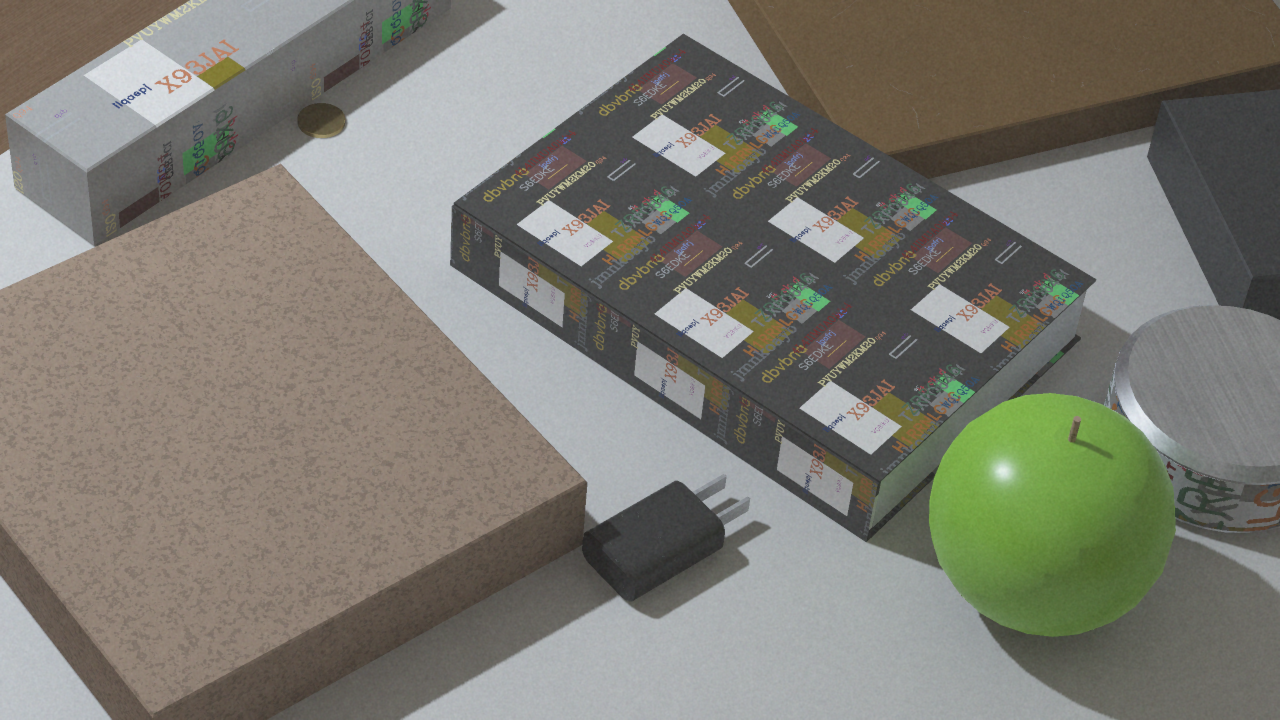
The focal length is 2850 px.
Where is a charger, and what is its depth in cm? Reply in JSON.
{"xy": [658, 537], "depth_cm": 96.2}
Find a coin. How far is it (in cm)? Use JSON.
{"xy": [321, 120], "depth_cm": 111.2}
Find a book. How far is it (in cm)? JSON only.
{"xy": [770, 279], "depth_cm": 102.7}
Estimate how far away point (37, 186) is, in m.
1.06
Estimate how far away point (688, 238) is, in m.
1.04
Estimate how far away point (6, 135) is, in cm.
199.0
